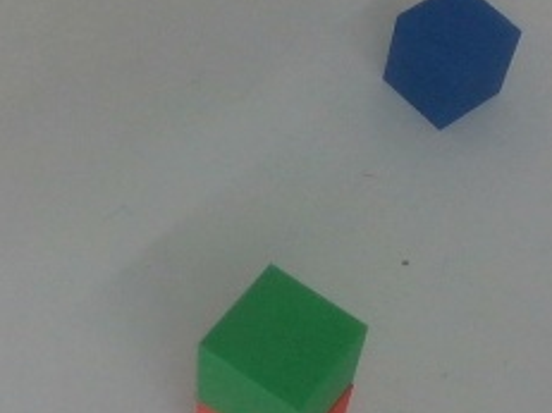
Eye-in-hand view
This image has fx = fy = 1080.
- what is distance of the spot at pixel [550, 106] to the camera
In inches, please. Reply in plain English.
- The camera sees the spot at pixel [550, 106] at a depth of 26.0 in.
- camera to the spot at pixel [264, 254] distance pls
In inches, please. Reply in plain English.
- The depth of the spot at pixel [264, 254] is 23.2 in.
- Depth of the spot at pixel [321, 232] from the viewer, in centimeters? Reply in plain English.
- Measured from the camera, the spot at pixel [321, 232] is 60.0 cm away.
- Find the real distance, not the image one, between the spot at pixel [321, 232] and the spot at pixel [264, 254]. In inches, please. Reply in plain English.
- In the real scene, the spot at pixel [321, 232] and the spot at pixel [264, 254] are separated by 1.4 in, point to point.
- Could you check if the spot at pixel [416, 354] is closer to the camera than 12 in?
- no
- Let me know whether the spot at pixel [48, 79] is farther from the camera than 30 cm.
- yes
